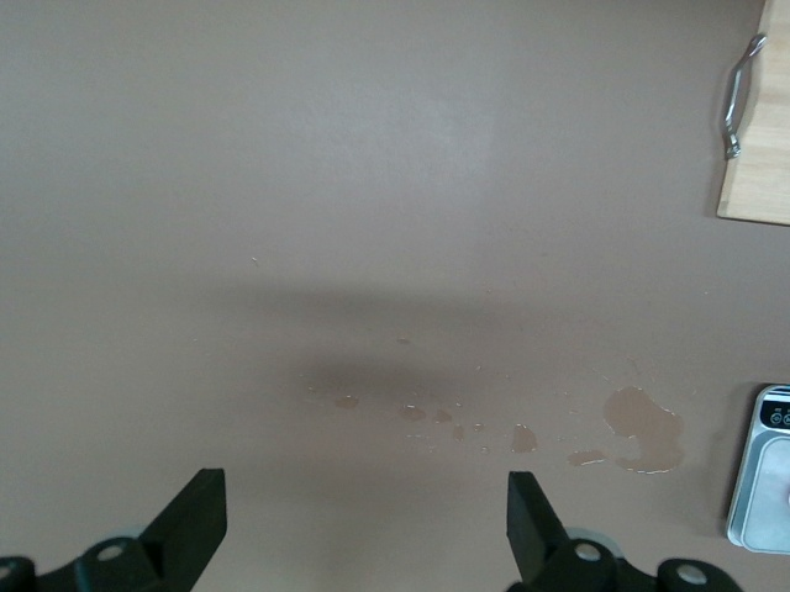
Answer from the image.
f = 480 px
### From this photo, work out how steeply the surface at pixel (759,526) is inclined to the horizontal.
About 1°

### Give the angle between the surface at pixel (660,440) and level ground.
About 0°

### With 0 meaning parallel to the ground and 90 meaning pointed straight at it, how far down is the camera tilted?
About 79°

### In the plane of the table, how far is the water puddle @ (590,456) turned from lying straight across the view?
About 9°

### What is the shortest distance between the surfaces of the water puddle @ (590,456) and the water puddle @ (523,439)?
About 42 mm

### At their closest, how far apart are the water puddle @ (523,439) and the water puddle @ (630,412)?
About 82 mm

